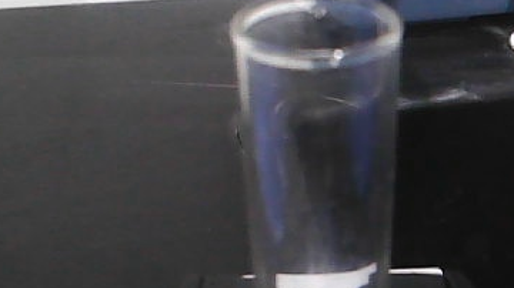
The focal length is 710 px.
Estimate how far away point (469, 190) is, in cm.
54.4
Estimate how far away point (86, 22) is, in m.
0.610
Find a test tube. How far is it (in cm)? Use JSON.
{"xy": [317, 53], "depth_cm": 8.3}
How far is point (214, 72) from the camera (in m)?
0.552
